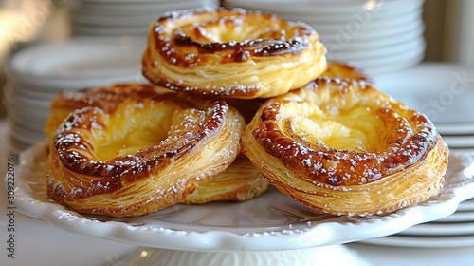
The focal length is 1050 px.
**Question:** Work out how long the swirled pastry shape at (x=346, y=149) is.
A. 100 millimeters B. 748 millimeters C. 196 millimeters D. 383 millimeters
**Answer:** A.

